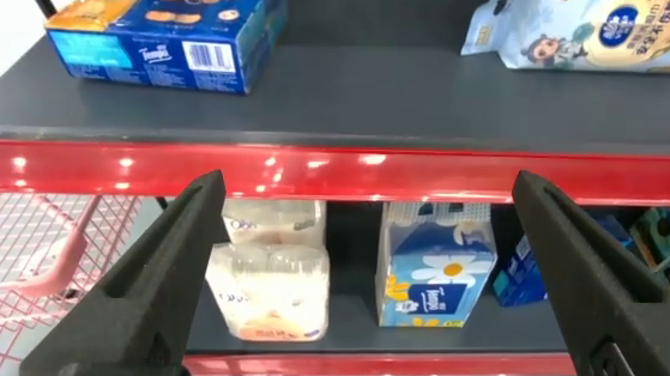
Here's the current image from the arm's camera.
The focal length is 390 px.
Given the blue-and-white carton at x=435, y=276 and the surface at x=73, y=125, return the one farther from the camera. the blue-and-white carton at x=435, y=276
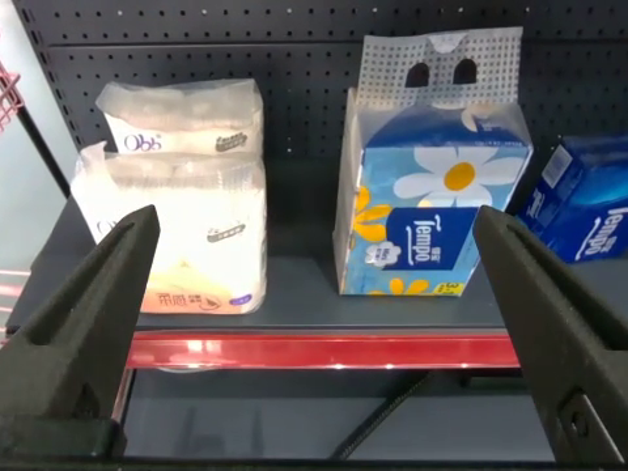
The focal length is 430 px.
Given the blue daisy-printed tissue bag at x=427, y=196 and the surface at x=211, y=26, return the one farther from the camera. the surface at x=211, y=26
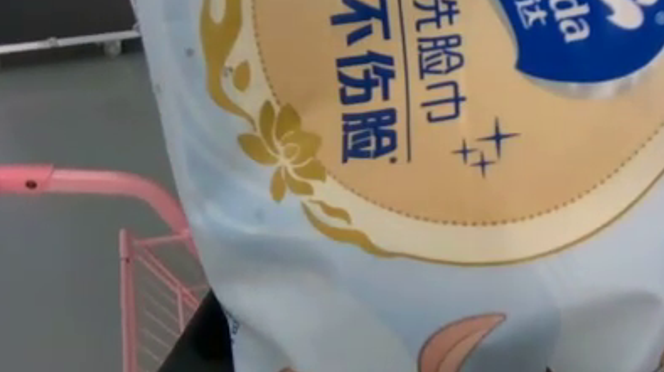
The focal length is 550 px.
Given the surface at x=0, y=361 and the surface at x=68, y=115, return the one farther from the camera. the surface at x=68, y=115
